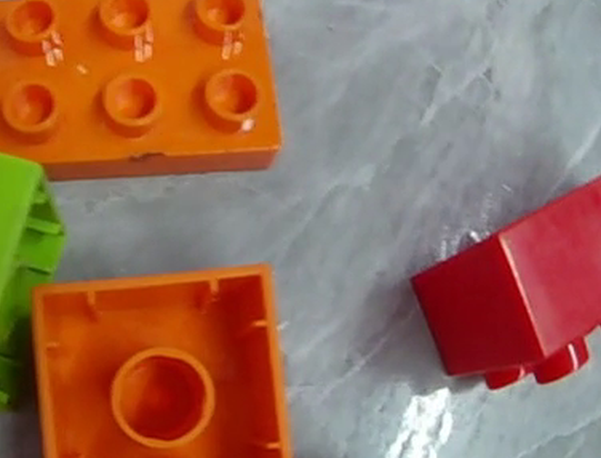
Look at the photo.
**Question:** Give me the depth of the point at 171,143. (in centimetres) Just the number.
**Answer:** 10.4

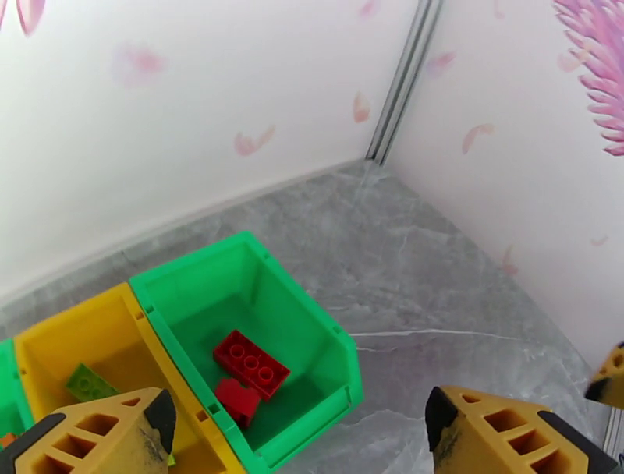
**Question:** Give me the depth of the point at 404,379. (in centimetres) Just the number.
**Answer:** 31.1

